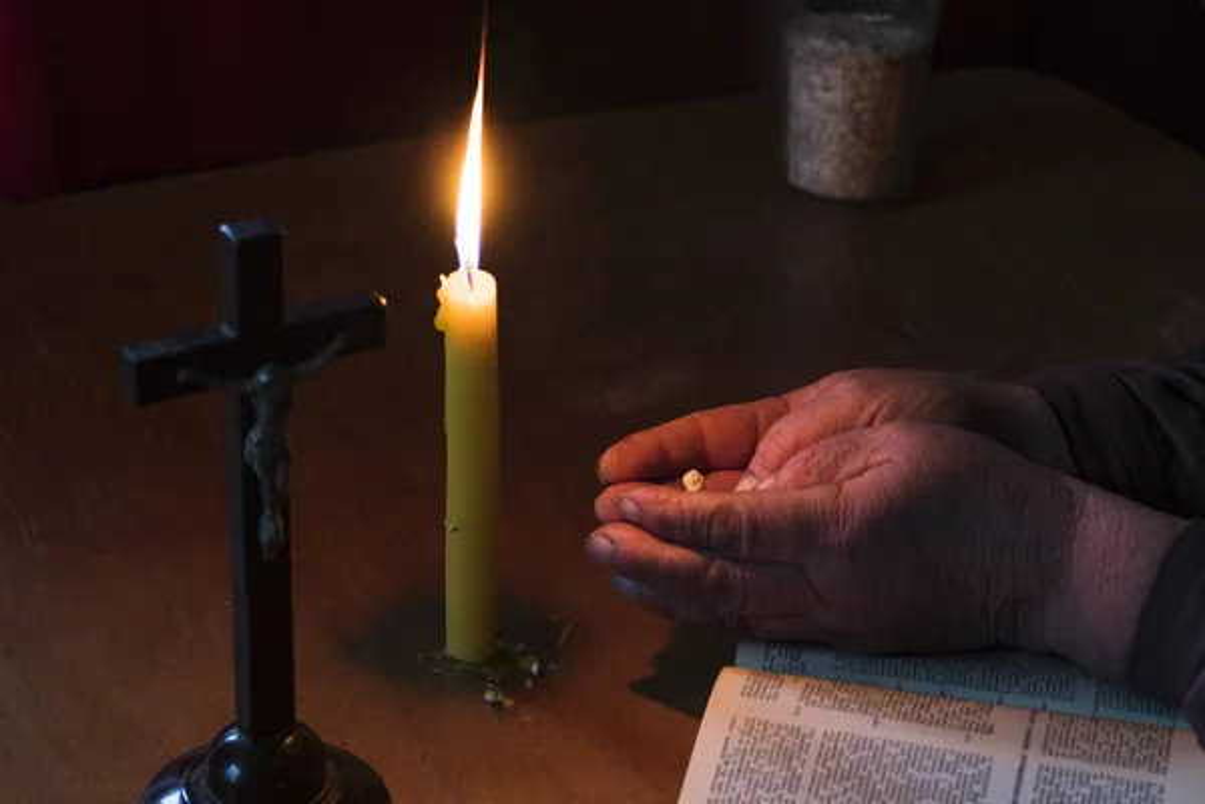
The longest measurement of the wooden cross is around 0.19 m.
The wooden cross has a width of 0.09 m.
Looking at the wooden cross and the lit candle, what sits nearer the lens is the wooden cross.
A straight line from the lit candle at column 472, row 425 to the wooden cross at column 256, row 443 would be 0.16 m long.
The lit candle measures 0.02 m across.
